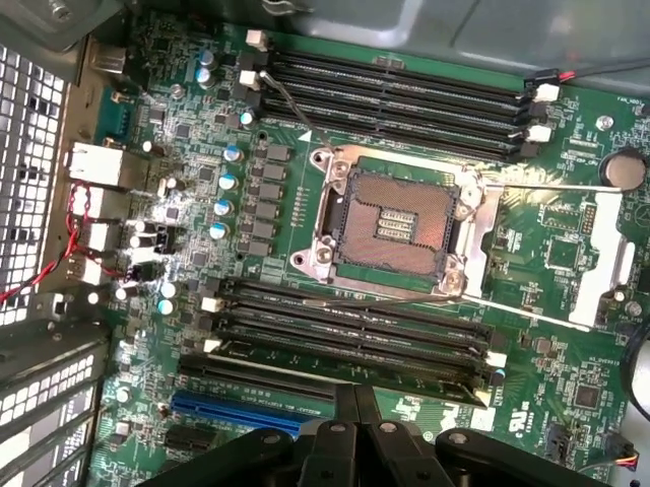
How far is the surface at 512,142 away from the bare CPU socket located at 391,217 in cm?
Approximately 7.4cm.
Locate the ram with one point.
345,357
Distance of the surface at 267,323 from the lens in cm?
Approximately 21.7cm.
